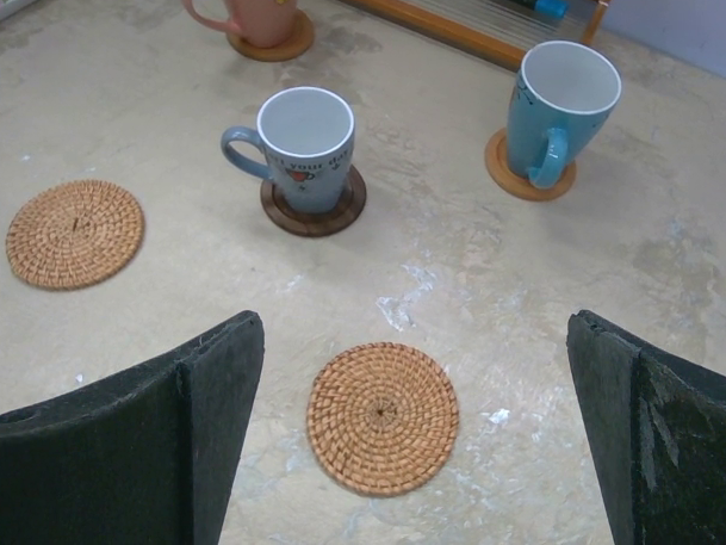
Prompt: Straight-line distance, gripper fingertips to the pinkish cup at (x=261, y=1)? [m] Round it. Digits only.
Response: 0.43

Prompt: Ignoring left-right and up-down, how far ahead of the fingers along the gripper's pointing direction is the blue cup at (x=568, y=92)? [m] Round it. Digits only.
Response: 0.31

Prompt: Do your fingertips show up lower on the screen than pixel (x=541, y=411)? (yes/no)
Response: No

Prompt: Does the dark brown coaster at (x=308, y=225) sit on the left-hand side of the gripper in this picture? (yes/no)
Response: Yes

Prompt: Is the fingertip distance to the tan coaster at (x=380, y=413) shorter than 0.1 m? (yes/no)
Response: No

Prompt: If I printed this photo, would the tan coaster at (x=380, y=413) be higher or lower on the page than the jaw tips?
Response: Lower

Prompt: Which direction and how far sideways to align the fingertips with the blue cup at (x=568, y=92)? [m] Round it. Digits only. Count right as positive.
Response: 0.13

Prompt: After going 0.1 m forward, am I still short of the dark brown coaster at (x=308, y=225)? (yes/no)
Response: Yes

